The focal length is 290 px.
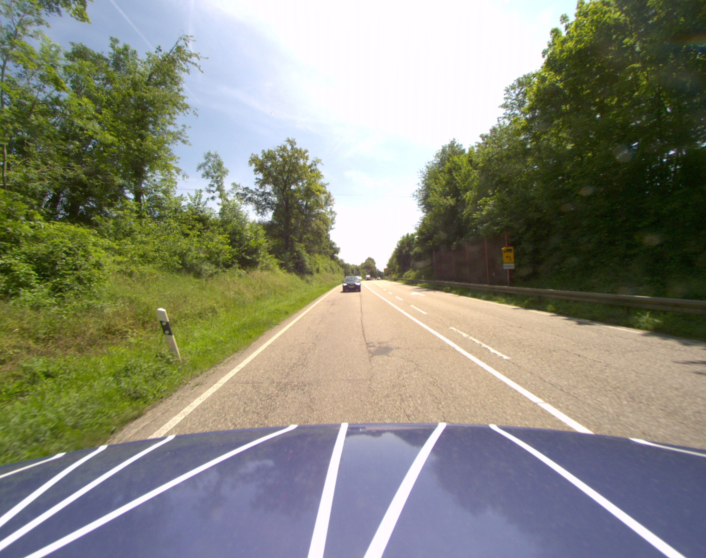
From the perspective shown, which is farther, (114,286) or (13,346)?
(114,286)

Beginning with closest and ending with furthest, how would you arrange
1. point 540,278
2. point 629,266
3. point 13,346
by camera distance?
point 13,346 < point 629,266 < point 540,278

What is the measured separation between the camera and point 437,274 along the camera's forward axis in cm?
3662

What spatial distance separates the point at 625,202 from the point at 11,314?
70.8ft

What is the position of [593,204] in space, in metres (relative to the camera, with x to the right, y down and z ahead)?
(11.11, -3.42, 13.71)

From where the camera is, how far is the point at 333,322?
10219mm

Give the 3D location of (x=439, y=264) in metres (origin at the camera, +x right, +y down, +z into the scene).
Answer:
(10.37, -1.75, 35.21)

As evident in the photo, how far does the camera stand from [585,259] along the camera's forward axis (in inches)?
578

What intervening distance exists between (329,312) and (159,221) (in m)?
11.8

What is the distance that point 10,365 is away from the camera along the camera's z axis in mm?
4598

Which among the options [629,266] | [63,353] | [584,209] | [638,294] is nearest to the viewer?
[63,353]

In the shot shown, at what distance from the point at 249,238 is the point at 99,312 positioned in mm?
14710

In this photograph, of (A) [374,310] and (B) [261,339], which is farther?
(A) [374,310]

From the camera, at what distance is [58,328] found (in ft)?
18.3

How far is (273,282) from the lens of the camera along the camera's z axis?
20.7 m

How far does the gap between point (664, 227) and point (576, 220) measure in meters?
4.34

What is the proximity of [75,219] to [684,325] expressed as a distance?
2560cm

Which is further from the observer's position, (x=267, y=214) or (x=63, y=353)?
(x=267, y=214)

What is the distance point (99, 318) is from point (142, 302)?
5.31 feet

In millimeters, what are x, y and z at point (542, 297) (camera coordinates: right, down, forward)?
(7824, 775, 12212)

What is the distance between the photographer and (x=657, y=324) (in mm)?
7474

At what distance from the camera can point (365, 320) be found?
10.4 meters

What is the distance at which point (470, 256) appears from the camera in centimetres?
2465
